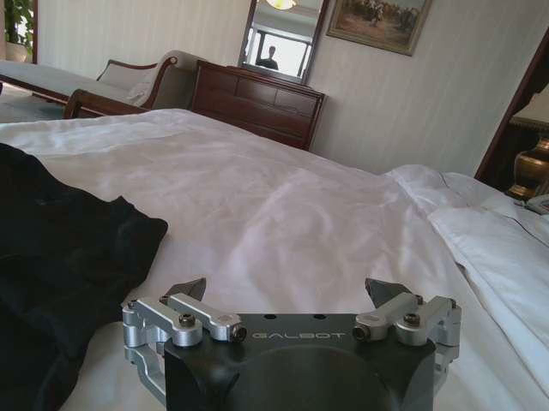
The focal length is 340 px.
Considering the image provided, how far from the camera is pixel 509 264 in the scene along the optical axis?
1.791 feet

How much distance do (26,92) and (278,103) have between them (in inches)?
116.51

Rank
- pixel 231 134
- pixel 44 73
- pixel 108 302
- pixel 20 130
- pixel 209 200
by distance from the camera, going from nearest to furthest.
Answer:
pixel 108 302, pixel 209 200, pixel 20 130, pixel 231 134, pixel 44 73

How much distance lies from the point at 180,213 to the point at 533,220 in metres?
0.843

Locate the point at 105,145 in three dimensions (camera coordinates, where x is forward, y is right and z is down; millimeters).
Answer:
(770, -380, -145)

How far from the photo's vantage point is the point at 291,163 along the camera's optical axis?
1.121 m

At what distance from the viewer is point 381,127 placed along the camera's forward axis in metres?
3.220

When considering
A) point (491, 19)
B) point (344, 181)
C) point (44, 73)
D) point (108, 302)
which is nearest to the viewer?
point (108, 302)

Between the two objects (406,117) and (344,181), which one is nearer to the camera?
(344,181)

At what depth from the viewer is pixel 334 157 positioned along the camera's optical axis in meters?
3.387

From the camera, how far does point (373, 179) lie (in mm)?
1296

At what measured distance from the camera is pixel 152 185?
0.644 meters

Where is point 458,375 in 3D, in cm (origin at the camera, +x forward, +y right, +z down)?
(36.0, 20.4, 18.2)

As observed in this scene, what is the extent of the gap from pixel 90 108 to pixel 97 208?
1.402 meters

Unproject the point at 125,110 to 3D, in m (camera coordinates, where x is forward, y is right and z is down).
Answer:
(1.596, -0.693, -0.464)

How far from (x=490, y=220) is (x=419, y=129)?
2686 mm

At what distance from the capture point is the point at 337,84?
3.194m

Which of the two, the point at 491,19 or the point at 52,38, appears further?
the point at 52,38

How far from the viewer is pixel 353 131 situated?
3.285m

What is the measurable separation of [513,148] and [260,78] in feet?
7.456

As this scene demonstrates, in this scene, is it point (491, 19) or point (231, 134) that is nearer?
point (231, 134)

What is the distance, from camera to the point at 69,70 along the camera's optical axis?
3757 millimetres

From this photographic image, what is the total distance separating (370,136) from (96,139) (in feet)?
9.422
